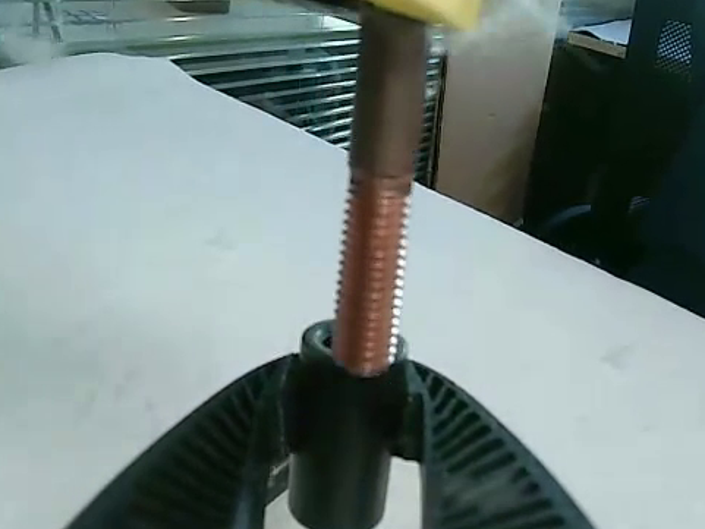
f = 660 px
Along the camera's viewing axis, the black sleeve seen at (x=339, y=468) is 4.9 inches out.
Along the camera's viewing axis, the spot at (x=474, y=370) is 14.1 inches out.
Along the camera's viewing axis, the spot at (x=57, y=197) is 17.5 inches out.
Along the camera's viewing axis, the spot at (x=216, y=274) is 15.4 inches out.
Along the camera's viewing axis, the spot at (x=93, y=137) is 21.1 inches out.
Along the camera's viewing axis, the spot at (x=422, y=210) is 20.7 inches out.
